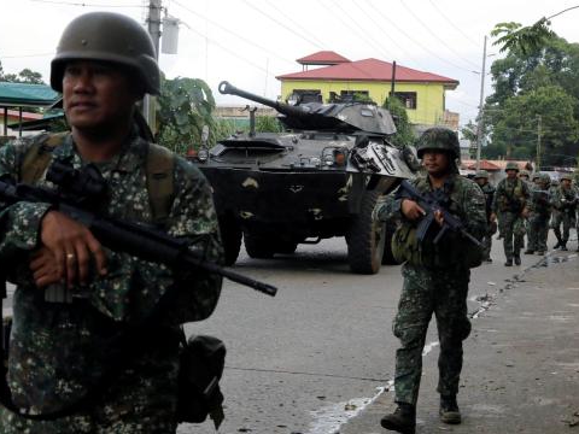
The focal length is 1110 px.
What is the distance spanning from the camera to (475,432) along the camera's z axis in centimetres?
570

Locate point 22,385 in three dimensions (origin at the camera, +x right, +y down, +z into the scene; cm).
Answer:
(-65, 41, 270)

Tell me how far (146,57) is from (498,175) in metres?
67.8

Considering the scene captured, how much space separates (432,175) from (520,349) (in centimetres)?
281

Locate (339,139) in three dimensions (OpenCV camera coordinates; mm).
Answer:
(641, -996, 14275)

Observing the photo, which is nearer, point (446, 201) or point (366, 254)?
point (446, 201)

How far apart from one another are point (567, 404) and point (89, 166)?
4382mm

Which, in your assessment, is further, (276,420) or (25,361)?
(276,420)

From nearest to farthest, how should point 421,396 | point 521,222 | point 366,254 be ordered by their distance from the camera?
point 421,396, point 366,254, point 521,222

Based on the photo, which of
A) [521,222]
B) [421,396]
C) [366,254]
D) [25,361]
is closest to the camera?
[25,361]

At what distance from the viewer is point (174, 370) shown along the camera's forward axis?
2.77 metres

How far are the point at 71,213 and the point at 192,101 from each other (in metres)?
19.4

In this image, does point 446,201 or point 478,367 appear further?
point 478,367

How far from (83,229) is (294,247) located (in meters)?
14.1

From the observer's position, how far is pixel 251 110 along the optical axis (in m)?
14.3

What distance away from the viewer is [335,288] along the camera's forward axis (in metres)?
12.0

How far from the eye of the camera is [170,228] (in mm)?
2707

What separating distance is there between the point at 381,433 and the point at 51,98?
19848 mm

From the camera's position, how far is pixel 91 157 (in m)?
2.78

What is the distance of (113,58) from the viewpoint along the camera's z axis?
2735 mm

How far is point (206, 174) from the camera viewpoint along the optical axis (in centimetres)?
1282

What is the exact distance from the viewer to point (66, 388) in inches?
105

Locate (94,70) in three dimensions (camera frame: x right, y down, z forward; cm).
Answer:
(-48, -36, 276)
